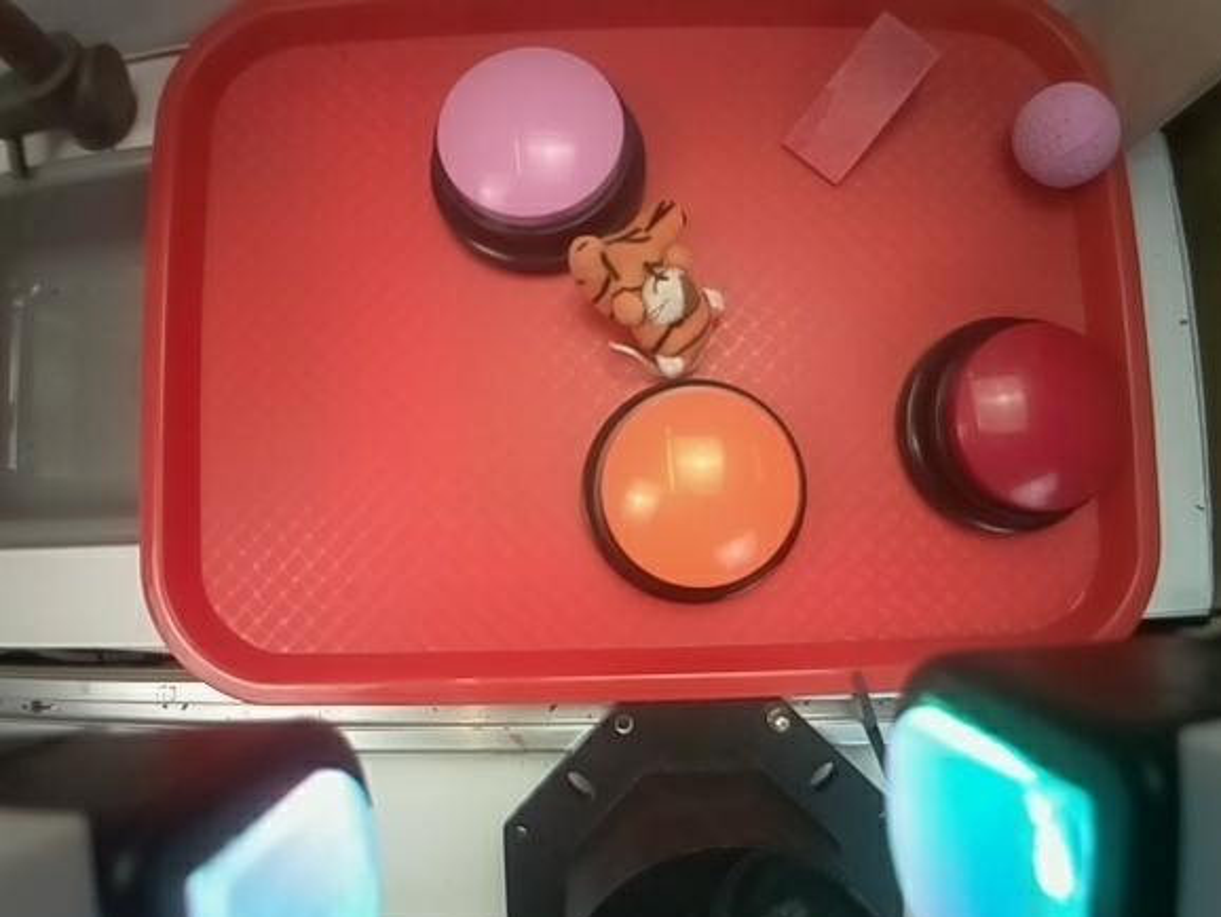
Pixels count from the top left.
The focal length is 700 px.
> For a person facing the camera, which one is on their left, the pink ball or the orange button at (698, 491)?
the pink ball
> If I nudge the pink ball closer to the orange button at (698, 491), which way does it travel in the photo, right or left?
left
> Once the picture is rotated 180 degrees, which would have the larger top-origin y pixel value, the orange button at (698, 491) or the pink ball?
the pink ball
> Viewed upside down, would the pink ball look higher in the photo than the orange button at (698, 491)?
no
